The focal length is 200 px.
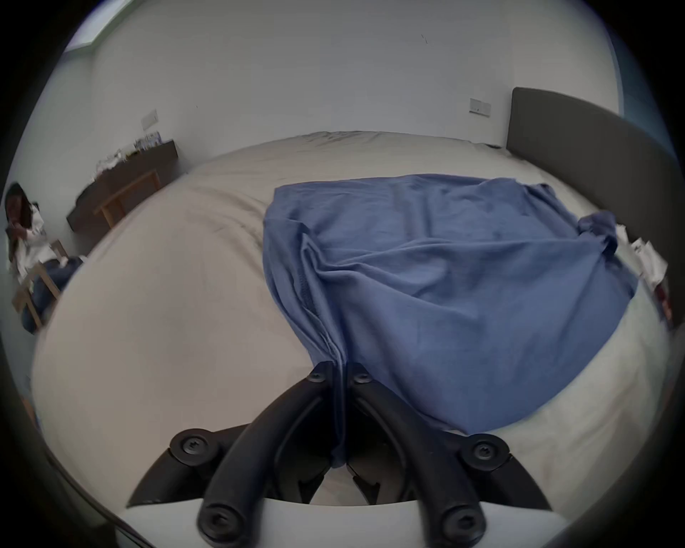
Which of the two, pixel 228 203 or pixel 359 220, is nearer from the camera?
pixel 359 220

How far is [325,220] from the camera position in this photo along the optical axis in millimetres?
227

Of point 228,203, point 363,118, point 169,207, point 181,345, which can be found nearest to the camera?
point 181,345

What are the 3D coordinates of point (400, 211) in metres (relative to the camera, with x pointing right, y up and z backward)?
(0.070, 0.077, -0.232)

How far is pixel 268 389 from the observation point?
0.103m

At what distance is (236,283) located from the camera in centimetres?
16.7

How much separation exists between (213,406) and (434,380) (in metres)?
0.135

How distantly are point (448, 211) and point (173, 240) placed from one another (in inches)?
15.94

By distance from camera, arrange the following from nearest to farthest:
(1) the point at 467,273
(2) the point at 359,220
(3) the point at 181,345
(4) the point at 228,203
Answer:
(3) the point at 181,345, (1) the point at 467,273, (2) the point at 359,220, (4) the point at 228,203

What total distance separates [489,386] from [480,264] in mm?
109

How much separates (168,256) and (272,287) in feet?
0.640

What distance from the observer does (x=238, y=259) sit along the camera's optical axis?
191mm

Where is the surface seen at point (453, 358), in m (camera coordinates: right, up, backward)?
(0.070, -0.052, -0.108)

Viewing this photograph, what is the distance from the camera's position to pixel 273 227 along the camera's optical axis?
7.93 inches

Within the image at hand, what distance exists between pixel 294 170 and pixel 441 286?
41.5cm

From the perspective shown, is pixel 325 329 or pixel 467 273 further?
pixel 467 273

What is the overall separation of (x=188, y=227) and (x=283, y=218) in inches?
7.24

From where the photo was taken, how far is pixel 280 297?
148 millimetres

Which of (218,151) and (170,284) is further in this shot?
(218,151)

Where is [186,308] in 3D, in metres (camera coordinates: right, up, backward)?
(-0.143, -0.030, -0.148)

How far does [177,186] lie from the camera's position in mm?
546

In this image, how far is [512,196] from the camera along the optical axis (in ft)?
0.884

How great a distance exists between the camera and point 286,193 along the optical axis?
0.952 ft
